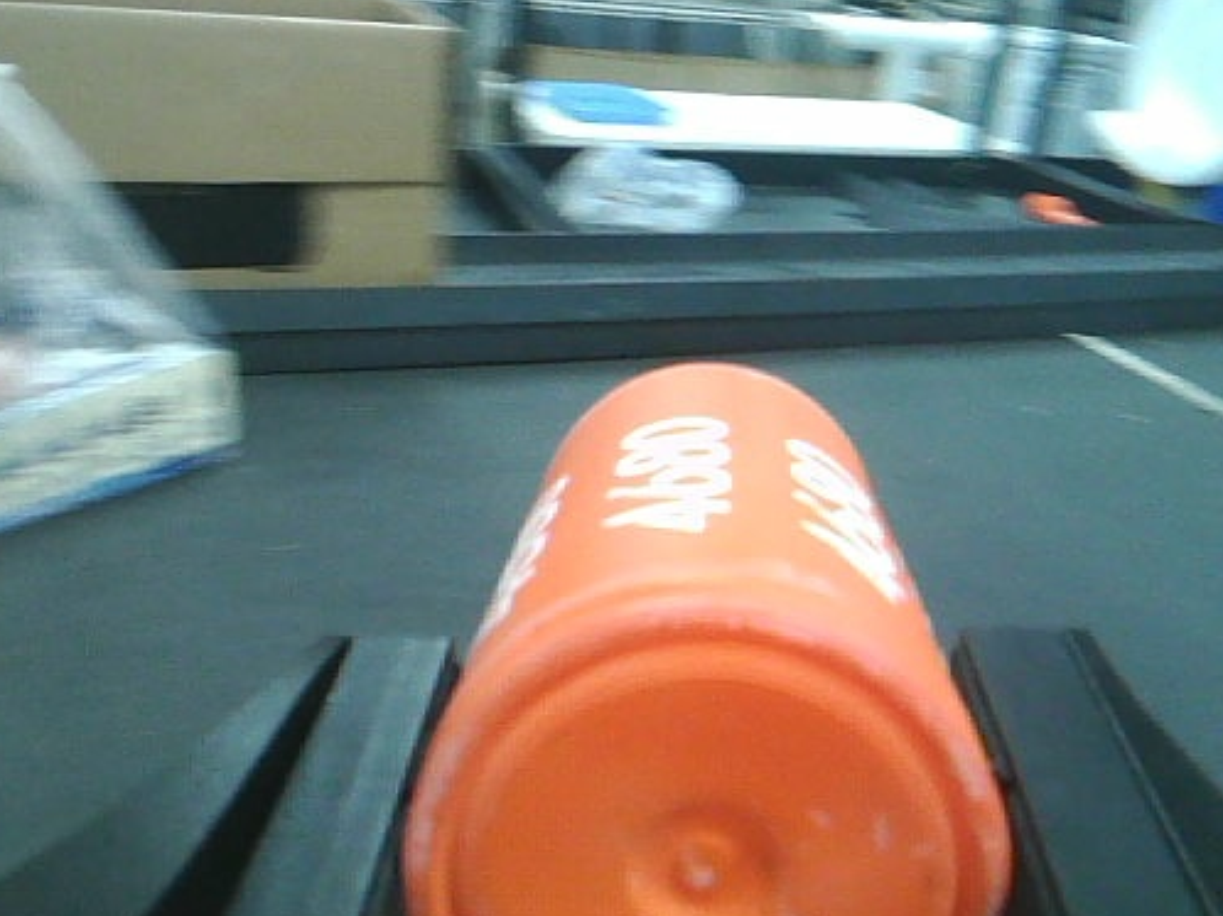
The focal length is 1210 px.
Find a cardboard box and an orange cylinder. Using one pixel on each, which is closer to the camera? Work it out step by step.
Cardboard box: pixel (180, 77), depth ≈ 92.5 cm
Orange cylinder: pixel (708, 787), depth ≈ 9.3 cm
Depths: 9.3 < 92.5
Closer: orange cylinder
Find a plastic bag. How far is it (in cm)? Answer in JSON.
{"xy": [627, 187], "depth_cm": 136.7}
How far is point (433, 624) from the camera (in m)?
0.722
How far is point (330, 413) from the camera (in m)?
0.968
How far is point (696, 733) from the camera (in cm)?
9.4
